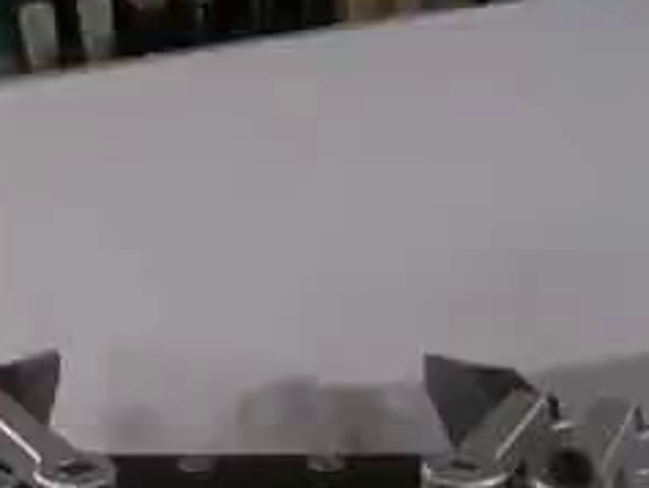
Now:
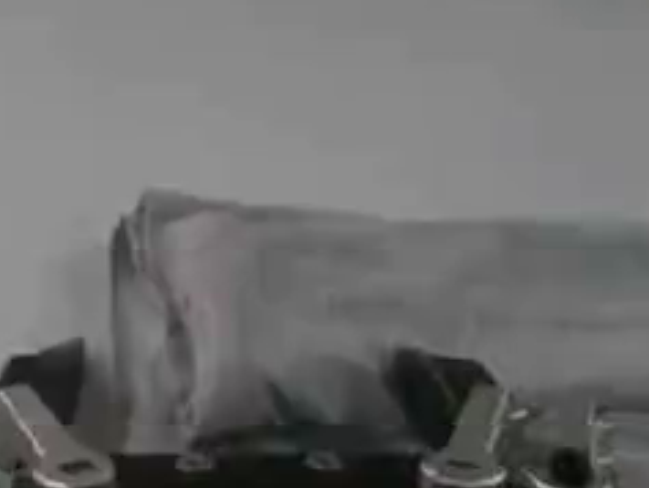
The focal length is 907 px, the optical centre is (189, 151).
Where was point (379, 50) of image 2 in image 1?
out of view
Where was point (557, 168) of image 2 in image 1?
out of view
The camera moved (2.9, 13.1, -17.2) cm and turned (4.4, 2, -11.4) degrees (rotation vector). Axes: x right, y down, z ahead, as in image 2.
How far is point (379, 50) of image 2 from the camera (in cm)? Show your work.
Match in image 1: out of view, so can't triangulate
Estimated depth ≈ 43.1 cm
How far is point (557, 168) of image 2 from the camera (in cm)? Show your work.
Match in image 1: out of view, so can't triangulate
Estimated depth ≈ 35.2 cm
